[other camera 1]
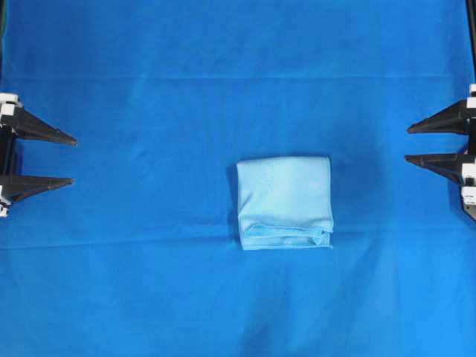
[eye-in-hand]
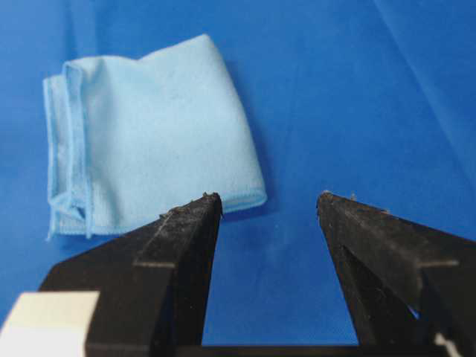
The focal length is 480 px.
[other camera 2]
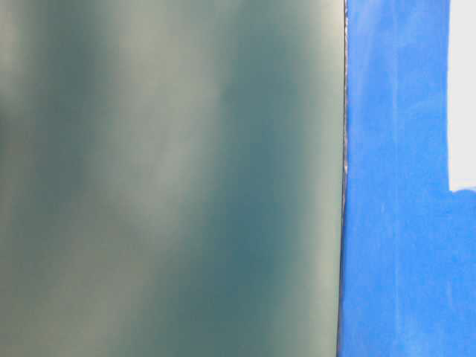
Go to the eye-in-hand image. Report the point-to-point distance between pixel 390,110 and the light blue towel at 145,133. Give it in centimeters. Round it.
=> 19 cm
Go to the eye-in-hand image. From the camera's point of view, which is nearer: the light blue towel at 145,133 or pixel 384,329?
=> Pixel 384,329
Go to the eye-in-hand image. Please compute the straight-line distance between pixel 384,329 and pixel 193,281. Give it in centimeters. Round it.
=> 5 cm
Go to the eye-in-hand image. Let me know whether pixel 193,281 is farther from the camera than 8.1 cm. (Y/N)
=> Y
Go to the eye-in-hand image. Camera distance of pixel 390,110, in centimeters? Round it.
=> 38 cm
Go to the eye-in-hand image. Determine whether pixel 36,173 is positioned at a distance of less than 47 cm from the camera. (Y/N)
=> Y
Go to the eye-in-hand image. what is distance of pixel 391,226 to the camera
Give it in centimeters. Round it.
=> 11 cm
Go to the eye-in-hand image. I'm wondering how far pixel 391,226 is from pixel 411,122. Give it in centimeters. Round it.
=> 29 cm
